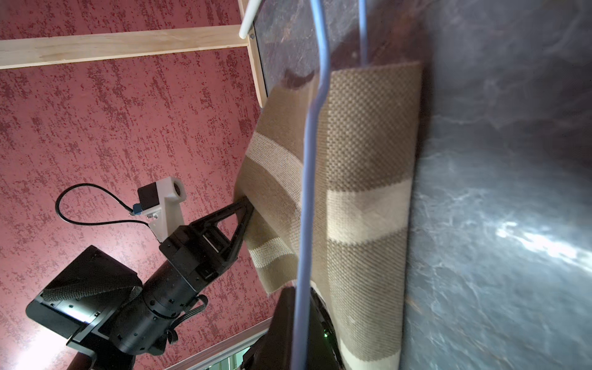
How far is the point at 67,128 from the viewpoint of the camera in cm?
41.2

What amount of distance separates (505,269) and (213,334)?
774 mm

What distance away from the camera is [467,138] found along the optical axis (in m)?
0.092

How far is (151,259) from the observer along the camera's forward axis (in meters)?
0.530

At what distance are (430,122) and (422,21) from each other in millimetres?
44

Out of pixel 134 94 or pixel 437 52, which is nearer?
pixel 437 52

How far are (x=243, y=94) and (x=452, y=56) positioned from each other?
1.615 ft

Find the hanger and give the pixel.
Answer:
[307, 192]

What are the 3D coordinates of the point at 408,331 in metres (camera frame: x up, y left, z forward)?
(-0.112, -0.093, 0.167)

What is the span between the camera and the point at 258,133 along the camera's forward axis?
0.888ft

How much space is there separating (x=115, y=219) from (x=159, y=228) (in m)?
0.329

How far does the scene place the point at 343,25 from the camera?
5.82 inches

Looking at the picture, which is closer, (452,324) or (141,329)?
(452,324)

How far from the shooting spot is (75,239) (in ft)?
1.514

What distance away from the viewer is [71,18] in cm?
38.2

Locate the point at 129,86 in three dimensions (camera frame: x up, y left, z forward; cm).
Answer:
(18.6, 34.1, 43.2)

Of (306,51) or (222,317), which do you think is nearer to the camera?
(306,51)

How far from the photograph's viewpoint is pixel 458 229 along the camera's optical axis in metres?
0.106
